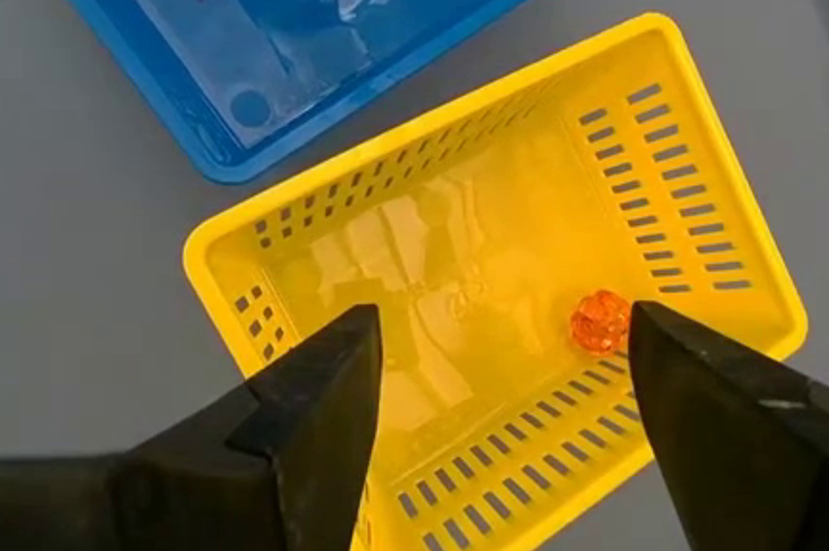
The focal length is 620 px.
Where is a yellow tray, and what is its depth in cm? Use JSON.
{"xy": [556, 190], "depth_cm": 23.1}
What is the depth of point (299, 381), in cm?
7.5
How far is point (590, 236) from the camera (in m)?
0.235
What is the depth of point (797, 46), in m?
0.269
